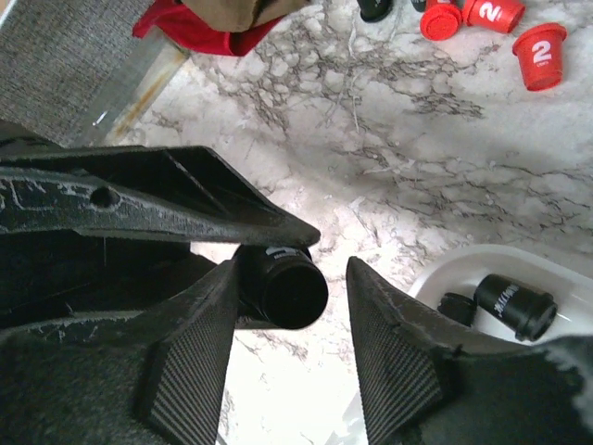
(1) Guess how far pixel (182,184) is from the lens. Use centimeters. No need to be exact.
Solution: 16 cm
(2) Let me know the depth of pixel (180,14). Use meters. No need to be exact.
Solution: 0.56 m
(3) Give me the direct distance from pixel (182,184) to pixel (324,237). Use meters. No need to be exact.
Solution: 0.22 m
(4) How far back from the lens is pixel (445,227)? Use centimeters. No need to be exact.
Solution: 30 cm
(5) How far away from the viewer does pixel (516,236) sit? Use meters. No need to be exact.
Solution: 0.27 m
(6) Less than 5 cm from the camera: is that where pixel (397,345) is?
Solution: no
